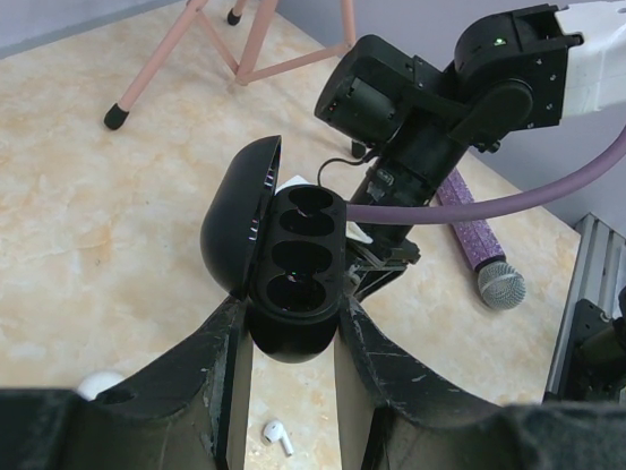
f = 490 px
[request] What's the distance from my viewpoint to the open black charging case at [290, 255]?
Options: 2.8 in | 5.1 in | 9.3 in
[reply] 5.1 in
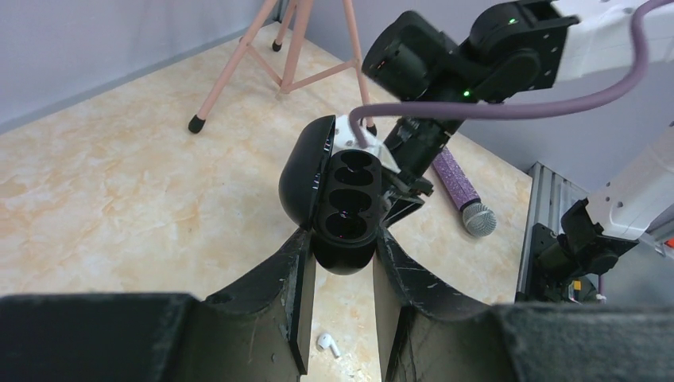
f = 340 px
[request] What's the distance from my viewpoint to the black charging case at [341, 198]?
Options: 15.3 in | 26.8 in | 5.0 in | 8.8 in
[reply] 5.0 in
